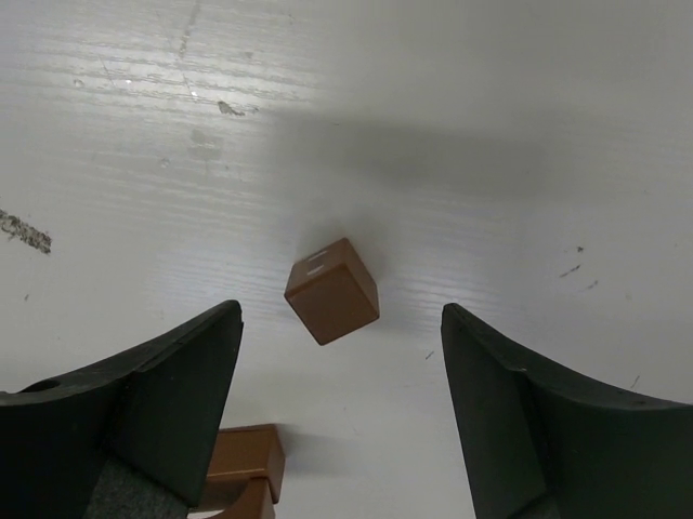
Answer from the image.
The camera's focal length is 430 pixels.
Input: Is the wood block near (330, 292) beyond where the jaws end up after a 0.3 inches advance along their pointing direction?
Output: Yep.
